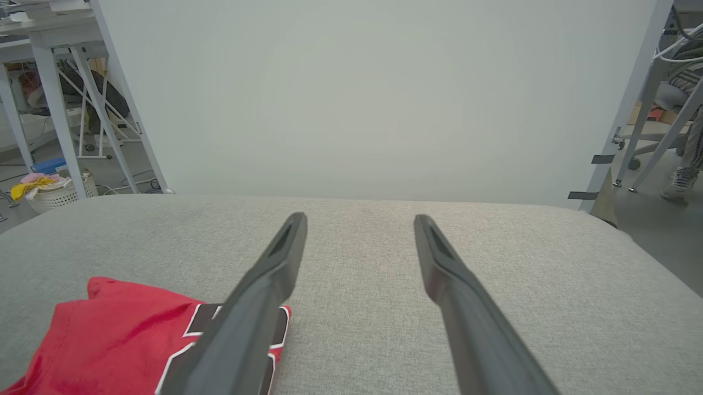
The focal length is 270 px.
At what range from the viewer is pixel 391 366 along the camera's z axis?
220 mm

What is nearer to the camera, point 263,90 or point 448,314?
point 448,314

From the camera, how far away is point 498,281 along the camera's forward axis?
0.975 ft

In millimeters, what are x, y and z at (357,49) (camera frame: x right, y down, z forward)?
(16, -312, 565)

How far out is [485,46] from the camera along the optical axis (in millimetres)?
524

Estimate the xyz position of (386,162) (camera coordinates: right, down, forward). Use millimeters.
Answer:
(91, -87, 677)

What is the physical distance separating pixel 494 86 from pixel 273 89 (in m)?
0.492

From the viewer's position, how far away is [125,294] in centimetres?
25.1

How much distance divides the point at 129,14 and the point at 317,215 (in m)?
0.680

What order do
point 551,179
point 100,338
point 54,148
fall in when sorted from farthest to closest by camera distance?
point 54,148 → point 551,179 → point 100,338

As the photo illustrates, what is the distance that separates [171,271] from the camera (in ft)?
1.065

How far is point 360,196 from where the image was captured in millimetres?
736

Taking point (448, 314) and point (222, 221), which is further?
point (222, 221)

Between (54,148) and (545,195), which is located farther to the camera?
(54,148)

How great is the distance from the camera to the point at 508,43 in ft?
1.685

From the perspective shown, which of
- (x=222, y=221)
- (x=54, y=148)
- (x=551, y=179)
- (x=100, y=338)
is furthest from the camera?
(x=54, y=148)

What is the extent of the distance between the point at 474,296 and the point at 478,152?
0.633 metres

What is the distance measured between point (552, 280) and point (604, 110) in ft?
1.564

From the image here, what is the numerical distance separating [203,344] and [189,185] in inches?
35.81

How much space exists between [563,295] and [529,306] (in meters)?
0.048

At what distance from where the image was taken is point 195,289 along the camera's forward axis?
29.8 centimetres

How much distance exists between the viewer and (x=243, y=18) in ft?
1.871

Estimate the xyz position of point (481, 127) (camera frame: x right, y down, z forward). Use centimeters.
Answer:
(29.6, -15.5, 60.0)
